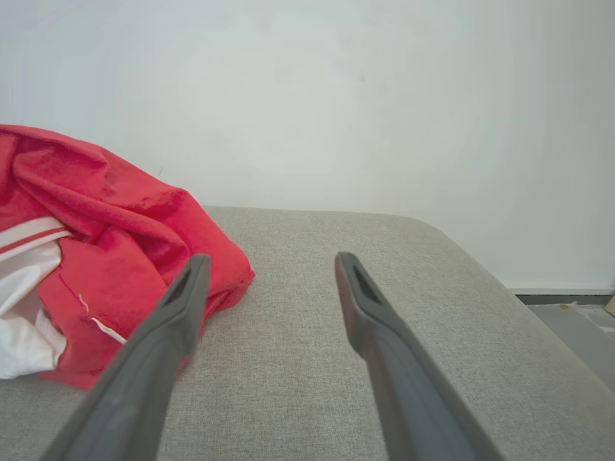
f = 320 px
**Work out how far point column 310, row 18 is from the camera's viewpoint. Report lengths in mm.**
It's roughly 577 mm from the lens.

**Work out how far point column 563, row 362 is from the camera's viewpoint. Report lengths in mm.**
It's roughly 299 mm from the lens.

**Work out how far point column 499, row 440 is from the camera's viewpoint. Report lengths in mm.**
It's roughly 214 mm from the lens.

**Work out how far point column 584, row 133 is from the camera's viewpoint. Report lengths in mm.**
It's roughly 754 mm from the lens.

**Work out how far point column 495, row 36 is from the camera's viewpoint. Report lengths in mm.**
It's roughly 639 mm from the lens.

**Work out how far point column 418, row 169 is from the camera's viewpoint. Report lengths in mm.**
It's roughly 729 mm from the lens.

